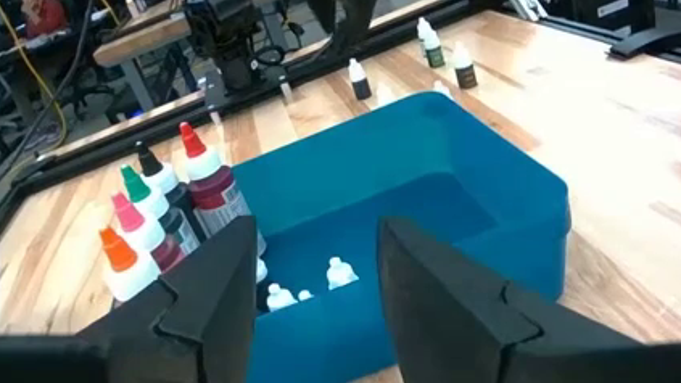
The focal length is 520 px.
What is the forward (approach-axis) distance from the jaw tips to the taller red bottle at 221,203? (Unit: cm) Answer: 21.7 centimeters.
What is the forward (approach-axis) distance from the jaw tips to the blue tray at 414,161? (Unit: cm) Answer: 30.2 centimeters.
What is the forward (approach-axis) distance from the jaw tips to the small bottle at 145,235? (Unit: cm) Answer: 16.8 centimeters.
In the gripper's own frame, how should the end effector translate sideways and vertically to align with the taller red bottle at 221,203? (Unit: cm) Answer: Left: 4.5 centimeters; down: 9.6 centimeters.
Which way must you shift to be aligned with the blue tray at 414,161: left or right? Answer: Right.
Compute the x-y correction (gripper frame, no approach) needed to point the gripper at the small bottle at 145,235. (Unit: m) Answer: Left: 0.084 meters; down: 0.093 meters.
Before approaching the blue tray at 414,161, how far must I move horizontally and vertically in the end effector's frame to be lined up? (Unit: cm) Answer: Right: 10.5 centimeters; down: 9.9 centimeters.
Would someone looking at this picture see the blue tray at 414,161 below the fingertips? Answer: No.
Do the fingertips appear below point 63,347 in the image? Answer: No.
